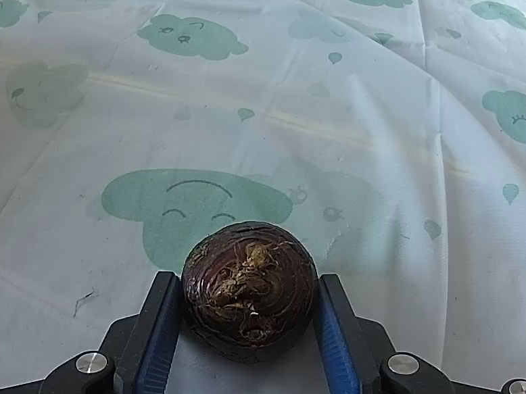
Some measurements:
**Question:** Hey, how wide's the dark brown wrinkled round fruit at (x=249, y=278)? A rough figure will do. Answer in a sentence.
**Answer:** The dark brown wrinkled round fruit at (x=249, y=278) has a width of 4 centimetres.

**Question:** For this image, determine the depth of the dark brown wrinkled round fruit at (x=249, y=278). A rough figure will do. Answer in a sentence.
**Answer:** The camera sees the dark brown wrinkled round fruit at (x=249, y=278) at a depth of 11 centimetres.

